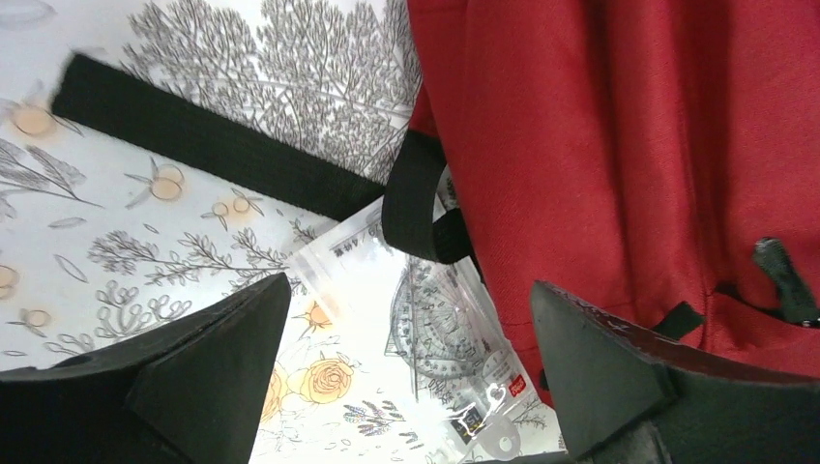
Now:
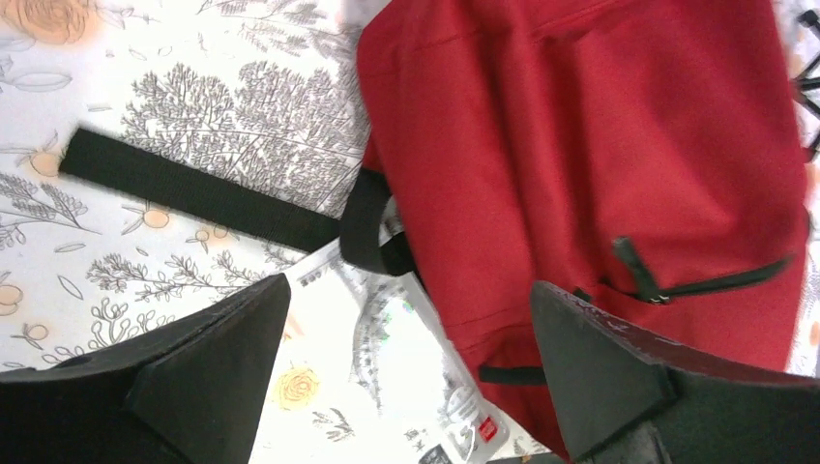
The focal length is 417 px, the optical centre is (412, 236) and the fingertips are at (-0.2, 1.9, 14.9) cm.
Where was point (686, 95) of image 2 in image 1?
out of view
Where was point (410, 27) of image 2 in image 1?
out of view
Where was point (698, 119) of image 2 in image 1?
out of view
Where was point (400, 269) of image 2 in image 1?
[454, 252]
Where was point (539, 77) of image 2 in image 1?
[665, 13]
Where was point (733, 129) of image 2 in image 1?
out of view
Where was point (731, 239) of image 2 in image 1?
out of view
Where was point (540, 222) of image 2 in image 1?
[642, 211]
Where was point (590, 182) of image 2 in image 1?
[726, 159]
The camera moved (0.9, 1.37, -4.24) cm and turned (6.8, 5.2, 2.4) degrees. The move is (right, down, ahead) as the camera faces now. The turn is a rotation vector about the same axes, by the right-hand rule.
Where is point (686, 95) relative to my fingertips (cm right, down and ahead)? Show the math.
Match in image 1: out of view, so can't triangulate
Estimated depth ≈ 23.4 cm
Right of the camera ≈ 15.6 cm
Down from the camera ≈ -8.0 cm
From the fingertips = (right, down, depth) - fingertips = (15.6, -8.0, 23.4) - (-0.2, 1.9, 14.9) = (15.8, -9.9, 8.5) cm
Between the fingers? no
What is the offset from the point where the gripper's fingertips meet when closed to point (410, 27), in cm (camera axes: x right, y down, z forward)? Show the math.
Match in image 1: out of view, so can't triangulate
Estimated depth ≈ 20.0 cm
Right of the camera = (x - centre x) · depth / focal length = (410 - 412) · 20.0 / 417 = -0.1 cm
Down from the camera = (y - centre y) · depth / focal length = (27 - 236) · 20.0 / 417 = -10.0 cm
From the fingertips = (right, down, depth) - fingertips = (-0.1, -10.0, 20.0) - (-0.2, 1.9, 14.9) = (0.1, -11.9, 5.1) cm
Between the fingers? no
